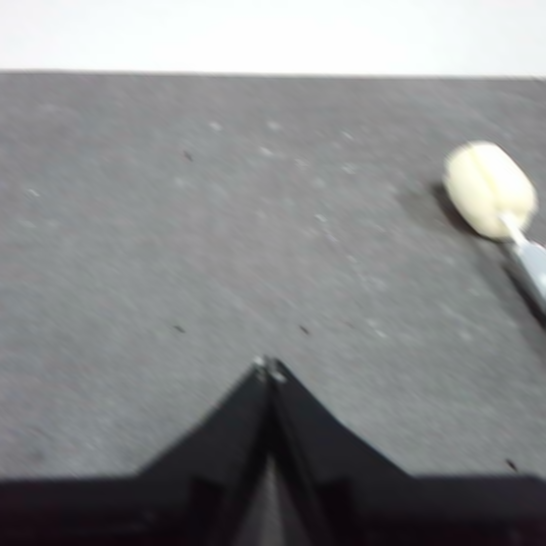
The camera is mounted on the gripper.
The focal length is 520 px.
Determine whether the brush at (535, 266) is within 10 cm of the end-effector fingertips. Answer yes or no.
No.
